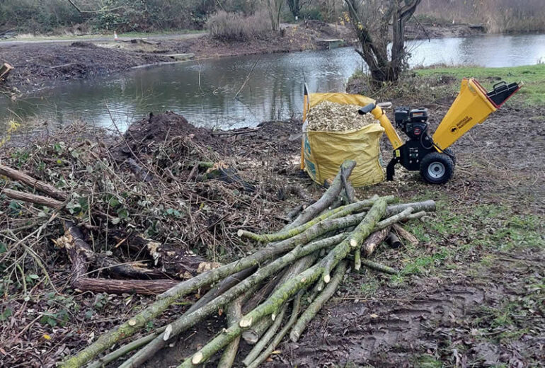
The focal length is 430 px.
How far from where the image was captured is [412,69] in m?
14.4

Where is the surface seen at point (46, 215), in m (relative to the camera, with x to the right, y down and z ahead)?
(-2.17, 0.30, 4.13)

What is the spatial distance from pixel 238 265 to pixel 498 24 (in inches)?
1150

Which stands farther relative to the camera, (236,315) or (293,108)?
(293,108)

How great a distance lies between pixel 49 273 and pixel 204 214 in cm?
154

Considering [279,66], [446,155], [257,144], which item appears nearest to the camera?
[446,155]

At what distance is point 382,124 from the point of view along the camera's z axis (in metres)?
5.44

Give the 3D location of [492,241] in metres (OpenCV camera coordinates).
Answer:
(2.02, 0.53, 3.95)

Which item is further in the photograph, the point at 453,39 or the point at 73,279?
the point at 453,39

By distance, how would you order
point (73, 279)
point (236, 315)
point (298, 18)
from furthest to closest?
point (298, 18)
point (73, 279)
point (236, 315)

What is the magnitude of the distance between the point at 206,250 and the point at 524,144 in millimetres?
5344

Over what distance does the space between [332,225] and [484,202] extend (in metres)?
2.04

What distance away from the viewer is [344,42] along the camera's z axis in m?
27.1

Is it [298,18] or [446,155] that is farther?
[298,18]

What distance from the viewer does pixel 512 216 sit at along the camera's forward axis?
14.4ft

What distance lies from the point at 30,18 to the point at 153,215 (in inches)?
1180

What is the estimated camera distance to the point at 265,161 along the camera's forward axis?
273 inches

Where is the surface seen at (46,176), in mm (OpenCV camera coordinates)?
(-2624, -86, 5004)

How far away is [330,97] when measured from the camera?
6.15 m

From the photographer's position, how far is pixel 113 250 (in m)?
4.12

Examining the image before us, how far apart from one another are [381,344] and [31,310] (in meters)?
2.71

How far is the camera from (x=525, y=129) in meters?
7.45

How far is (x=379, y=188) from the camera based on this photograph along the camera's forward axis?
18.5 ft
